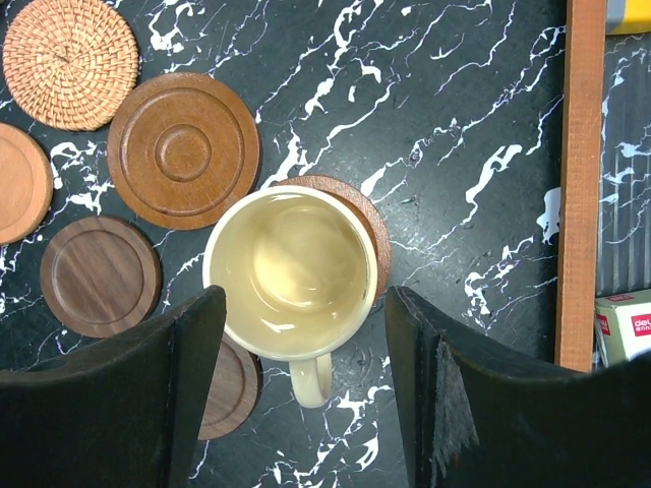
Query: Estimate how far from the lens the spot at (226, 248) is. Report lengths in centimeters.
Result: 19.6 centimeters or so.
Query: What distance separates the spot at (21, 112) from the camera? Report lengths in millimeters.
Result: About 293 millimeters from the camera.
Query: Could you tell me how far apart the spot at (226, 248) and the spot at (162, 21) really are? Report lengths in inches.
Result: Estimated: 7.8 inches.
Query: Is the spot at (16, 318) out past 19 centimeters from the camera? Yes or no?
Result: Yes
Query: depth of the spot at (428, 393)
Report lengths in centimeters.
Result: Close to 9.5 centimeters.
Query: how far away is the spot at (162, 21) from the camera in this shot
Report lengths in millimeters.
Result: It's about 285 millimeters away.
